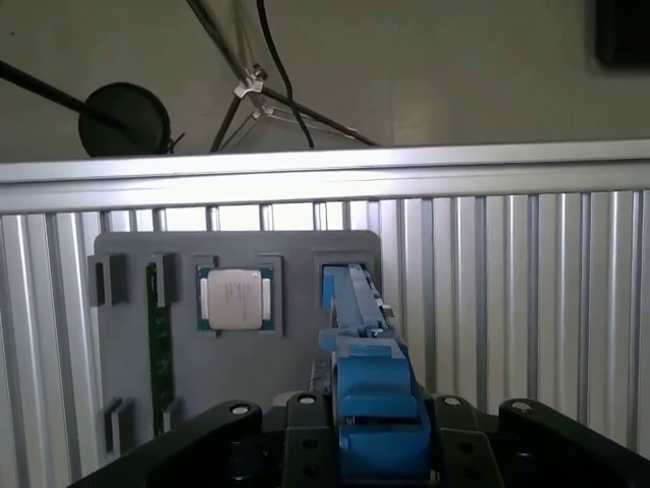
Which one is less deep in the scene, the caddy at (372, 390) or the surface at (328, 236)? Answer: I'd say the caddy at (372, 390).
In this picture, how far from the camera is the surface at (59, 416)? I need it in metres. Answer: 0.297 metres from the camera.
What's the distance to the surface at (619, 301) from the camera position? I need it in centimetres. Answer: It's roughly 31.4 centimetres from the lens.
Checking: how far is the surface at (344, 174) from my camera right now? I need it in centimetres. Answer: The surface at (344, 174) sits about 30.4 centimetres away.
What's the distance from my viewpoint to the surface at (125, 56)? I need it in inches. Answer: About 41.3 inches from the camera.
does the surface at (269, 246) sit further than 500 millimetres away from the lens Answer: no
